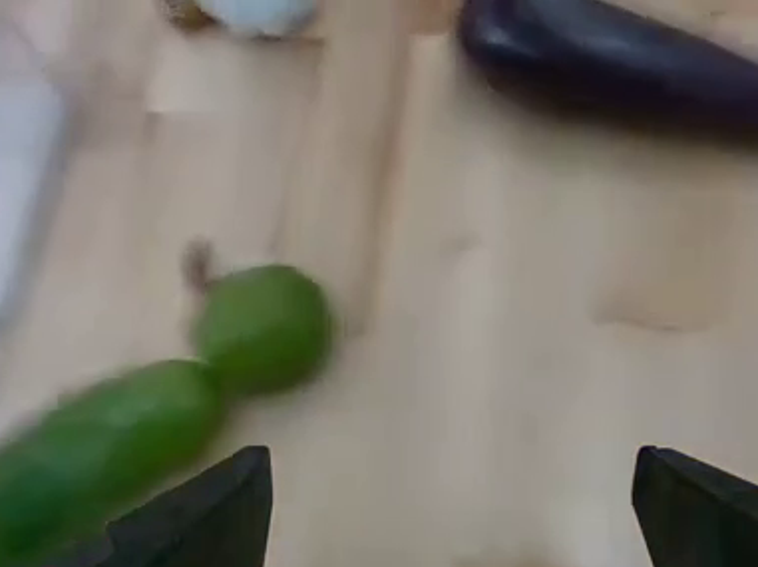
Which side of the cucumber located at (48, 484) is the green round fruit located at (265, 321) on in the image, left or right? Right.
Hey, can you tell me if the green round fruit located at (265, 321) is narrower than 30 mm? No.
Against the green round fruit located at (265, 321), is the cucumber down or up in the picture? Down.
